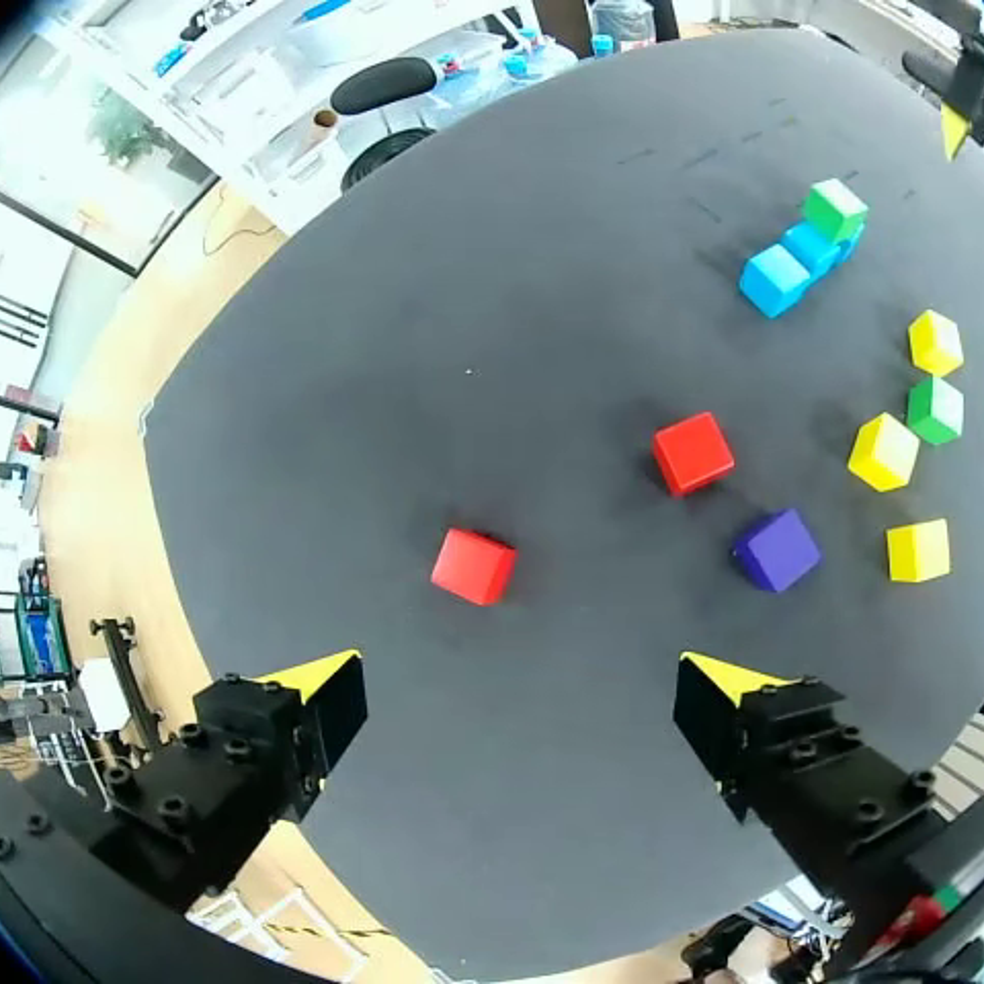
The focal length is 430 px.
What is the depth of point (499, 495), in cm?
24.1
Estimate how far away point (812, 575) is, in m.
0.20
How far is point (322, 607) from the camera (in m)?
0.26
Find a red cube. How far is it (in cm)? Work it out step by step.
Pixel: (472, 568)
Edge pixels: (462, 597), (485, 536)
Size in the image = sqrt((485 - 462)**2 + (597 - 536)**2) = 65 px
Actual size ~ 3.3 cm
Depth = focal length * actual size / size in the image = 430 * 3.3 / 65 = 21.8 cm
